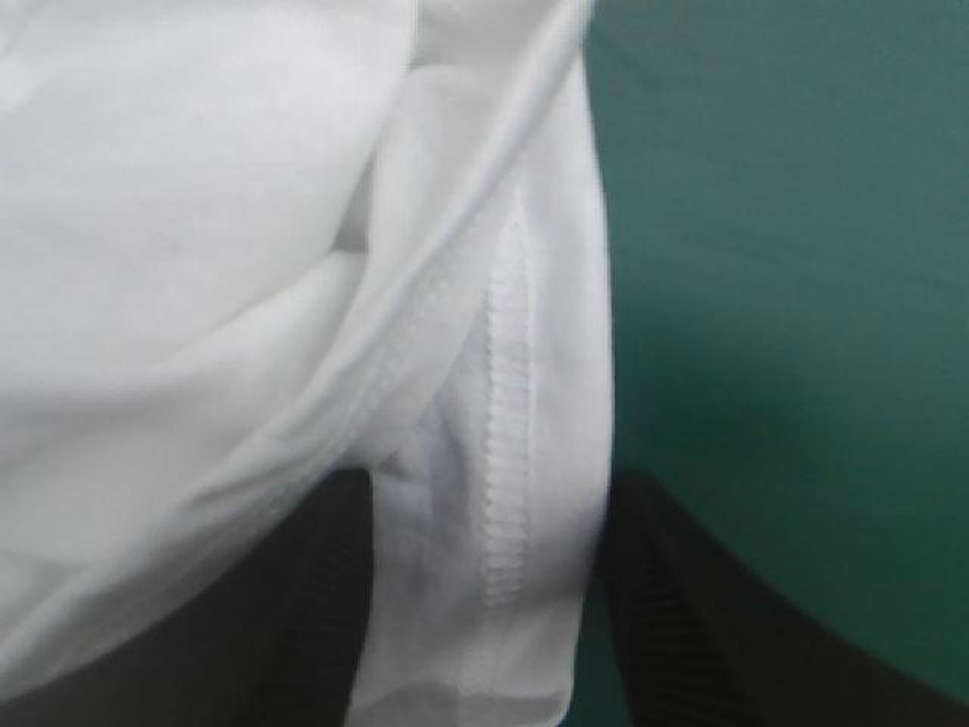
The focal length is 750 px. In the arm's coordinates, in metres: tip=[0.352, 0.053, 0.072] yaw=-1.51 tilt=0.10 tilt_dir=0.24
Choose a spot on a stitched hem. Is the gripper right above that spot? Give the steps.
Stitched hem: pixel (503, 439)
Going straight down, the gripper lands at: (491, 525)
Gap right in the image ≈ 0.001 m
Gap up in the image ≈ 0.019 m
Image right, in the arm's axes = (cos(yaw), sin(yaw)) = (cos(-1.51), sin(-1.51)) = (0.061, -0.998)
Image up, in the arm's axes = (-sin(yaw), cos(yaw)) = (0.998, 0.061)
Move = gap right × image right + gap up × image up = 0.001 × (0.061, -0.998) + 0.019 × (0.998, 0.061) = (0.019, 0.000) m
Target = tip + move = (0.352, 0.053) + (0.019, 0.000) = (0.371, 0.053) m
Distance to move = √(0.019² + 0.000²) = 0.019 m
Lined up (within 0.02 m)? 0.019 < 0.02, so yes
